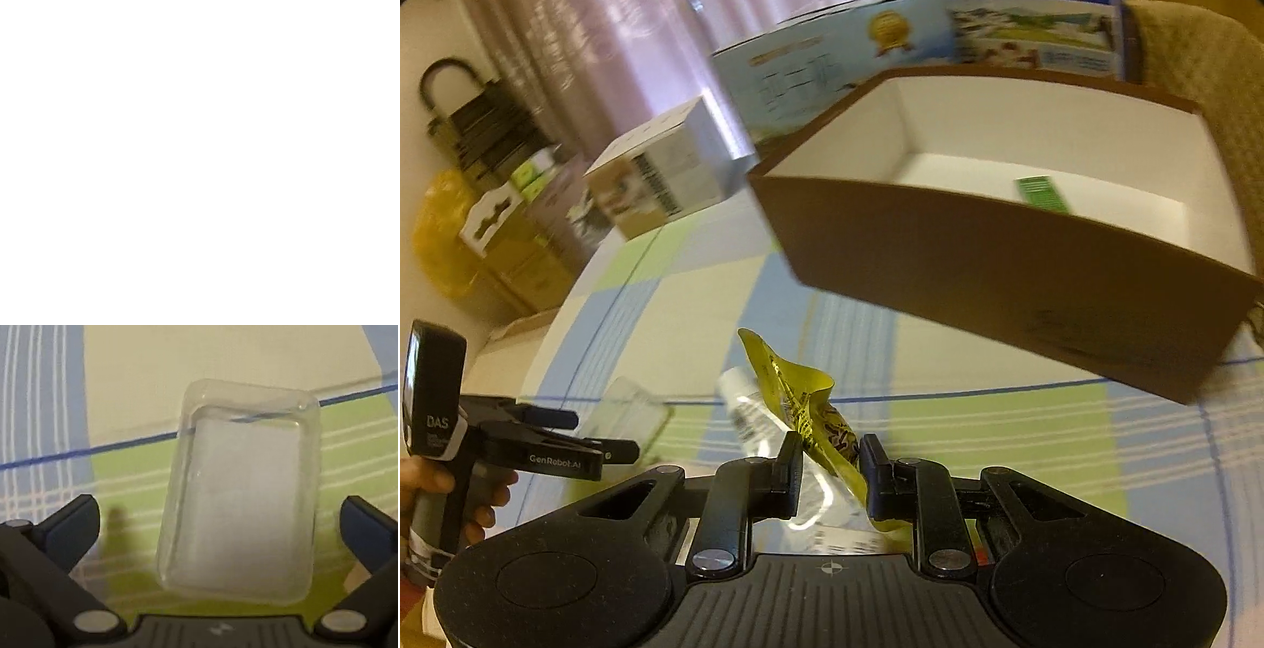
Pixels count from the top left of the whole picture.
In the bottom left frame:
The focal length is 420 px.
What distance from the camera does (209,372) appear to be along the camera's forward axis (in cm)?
19.7

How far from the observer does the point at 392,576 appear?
0.077 m

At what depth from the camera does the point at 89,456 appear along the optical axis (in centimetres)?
19.1

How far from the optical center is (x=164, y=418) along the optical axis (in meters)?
0.194

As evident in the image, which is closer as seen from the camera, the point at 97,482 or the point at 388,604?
the point at 388,604

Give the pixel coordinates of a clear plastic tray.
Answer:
[241,491]

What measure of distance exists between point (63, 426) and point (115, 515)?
5.1cm

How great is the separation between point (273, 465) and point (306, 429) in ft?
0.075

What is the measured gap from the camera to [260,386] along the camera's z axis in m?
0.194

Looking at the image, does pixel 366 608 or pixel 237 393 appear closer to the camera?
pixel 366 608

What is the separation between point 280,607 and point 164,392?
0.364 feet

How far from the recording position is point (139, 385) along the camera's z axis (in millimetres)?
198

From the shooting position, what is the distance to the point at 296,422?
0.188m

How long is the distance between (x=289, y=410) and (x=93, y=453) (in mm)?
92

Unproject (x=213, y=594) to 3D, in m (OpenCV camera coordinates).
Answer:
(0.006, 0.045, 0.173)

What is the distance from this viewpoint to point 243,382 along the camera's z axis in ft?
0.639

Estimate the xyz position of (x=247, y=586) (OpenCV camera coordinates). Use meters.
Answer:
(0.019, 0.042, 0.173)

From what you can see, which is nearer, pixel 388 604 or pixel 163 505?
pixel 388 604
